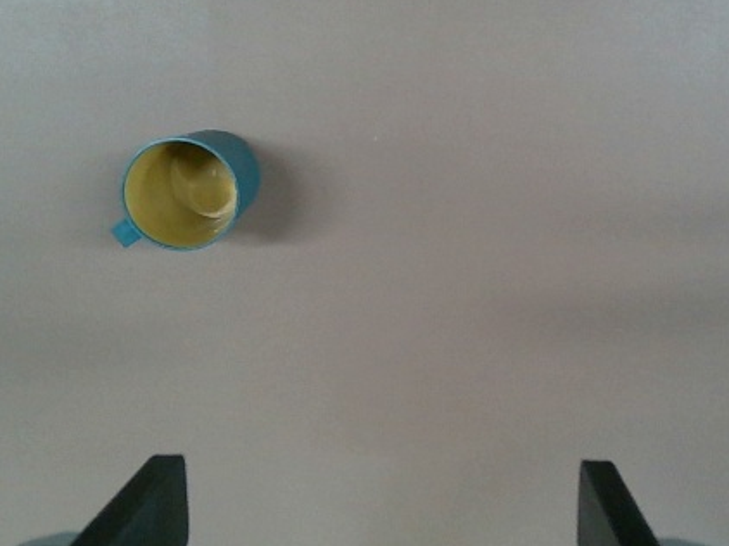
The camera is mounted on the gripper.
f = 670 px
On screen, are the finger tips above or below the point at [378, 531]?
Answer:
above
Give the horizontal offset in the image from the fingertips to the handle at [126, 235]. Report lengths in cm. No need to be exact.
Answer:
22 cm to the left
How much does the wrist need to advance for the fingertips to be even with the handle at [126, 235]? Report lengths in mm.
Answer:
358 mm
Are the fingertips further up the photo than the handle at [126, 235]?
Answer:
no
